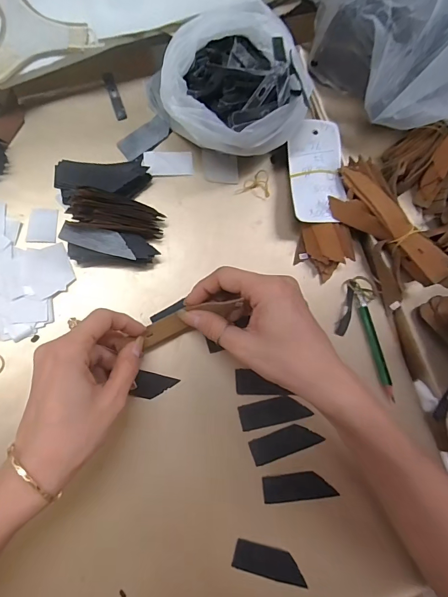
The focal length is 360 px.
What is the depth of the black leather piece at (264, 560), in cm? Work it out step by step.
Edges: (231, 562), (306, 583)
Physical size parallel to the image plane ~ 6.5 cm
Apparent size = sqrt((306 - 231)**2 + (583 - 562)**2) = 78 px
Depth = focal length * physical size / apparent size = 360 * 6.5 / 78 = 30.0 cm
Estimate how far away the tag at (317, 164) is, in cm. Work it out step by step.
Edges: (310, 119), (321, 223)
Physical size parallel to the image plane ~ 9.8 cm
Apparent size = sqrt((321 - 310)**2 + (223 - 119)**2) = 105 px
Depth = focal length * physical size / apparent size = 360 * 9.8 / 105 = 33.6 cm
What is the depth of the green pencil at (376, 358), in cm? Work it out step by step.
Edges: (360, 304), (392, 401)
Physical size parallel to the image plane ~ 9.5 cm
Apparent size = sqrt((392 - 360)**2 + (401 - 304)**2) = 102 px
Depth = focal length * physical size / apparent size = 360 * 9.5 / 102 = 33.5 cm
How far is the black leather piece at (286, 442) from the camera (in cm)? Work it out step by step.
Edges: (254, 461), (321, 435)
Physical size parallel to the image plane ~ 6.4 cm
Apparent size = sqrt((321 - 254)**2 + (461 - 435)**2) = 72 px
Depth = focal length * physical size / apparent size = 360 * 6.4 / 72 = 32.0 cm
